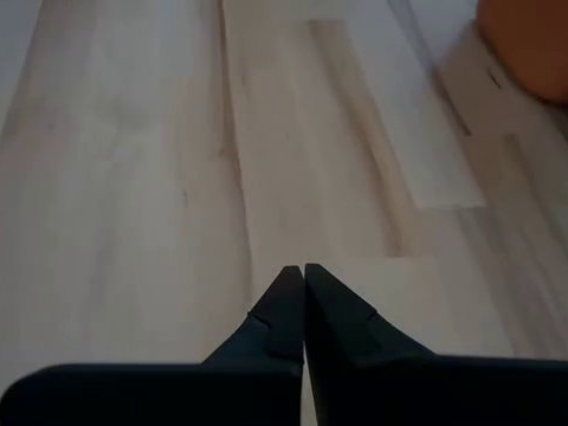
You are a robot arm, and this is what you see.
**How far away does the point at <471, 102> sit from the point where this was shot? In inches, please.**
Approximately 10.5 inches

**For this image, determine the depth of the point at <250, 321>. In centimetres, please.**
Approximately 7.2 centimetres

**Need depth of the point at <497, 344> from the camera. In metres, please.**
Approximately 0.180 metres

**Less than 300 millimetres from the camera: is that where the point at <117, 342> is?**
Yes

